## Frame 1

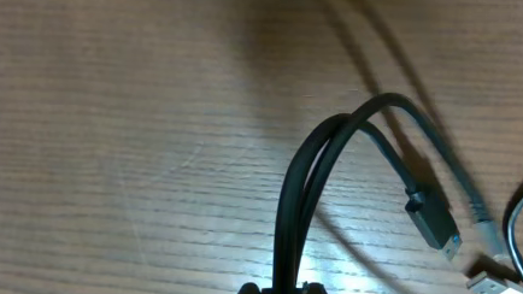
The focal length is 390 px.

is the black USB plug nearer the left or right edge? right
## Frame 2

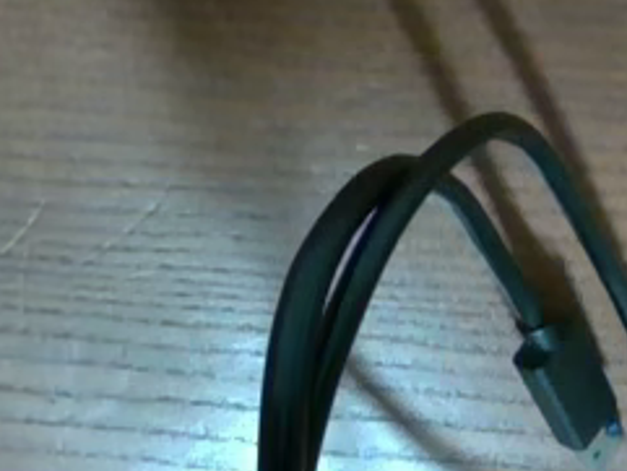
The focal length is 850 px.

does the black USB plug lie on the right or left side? right
